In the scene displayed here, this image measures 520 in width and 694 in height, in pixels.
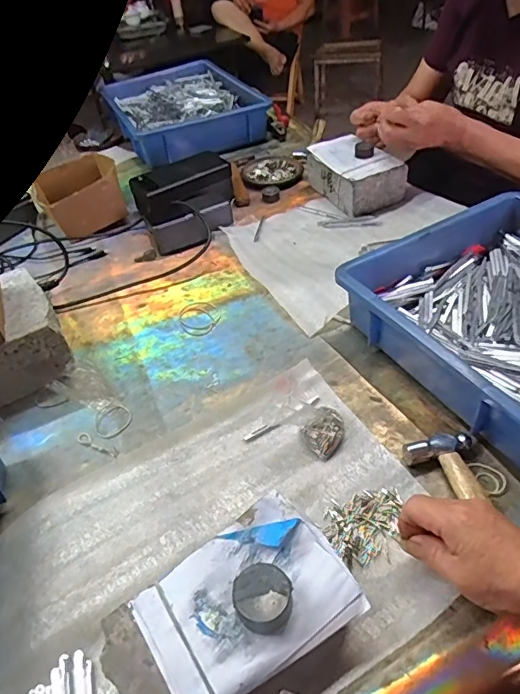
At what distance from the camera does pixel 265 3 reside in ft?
6.37

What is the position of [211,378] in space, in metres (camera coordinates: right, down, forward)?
(-0.054, 0.035, 0.547)

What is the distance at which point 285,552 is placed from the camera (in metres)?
0.36

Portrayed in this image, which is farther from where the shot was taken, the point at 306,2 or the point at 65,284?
the point at 306,2

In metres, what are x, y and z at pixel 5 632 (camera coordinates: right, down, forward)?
(-0.188, 0.211, 0.362)

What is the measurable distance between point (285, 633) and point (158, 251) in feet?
1.81

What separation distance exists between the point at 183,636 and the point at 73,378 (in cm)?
31.1

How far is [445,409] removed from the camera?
0.49 meters

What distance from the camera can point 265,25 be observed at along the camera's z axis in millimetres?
1857

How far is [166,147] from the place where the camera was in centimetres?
90.4

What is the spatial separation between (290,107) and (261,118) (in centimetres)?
142.1

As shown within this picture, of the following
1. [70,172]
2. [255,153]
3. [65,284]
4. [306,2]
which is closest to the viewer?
[65,284]

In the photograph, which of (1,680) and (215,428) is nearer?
(1,680)

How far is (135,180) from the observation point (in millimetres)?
741

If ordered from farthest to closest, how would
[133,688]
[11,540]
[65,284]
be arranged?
[65,284] → [11,540] → [133,688]

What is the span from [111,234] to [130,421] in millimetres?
378

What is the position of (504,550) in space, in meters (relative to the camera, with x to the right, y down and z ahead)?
(0.155, 0.129, 0.310)

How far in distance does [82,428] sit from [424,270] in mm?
434

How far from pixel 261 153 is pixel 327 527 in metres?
0.73

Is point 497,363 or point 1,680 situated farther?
point 497,363

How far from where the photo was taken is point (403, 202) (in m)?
0.76

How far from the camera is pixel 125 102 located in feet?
3.66

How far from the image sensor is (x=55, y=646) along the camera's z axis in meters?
0.35
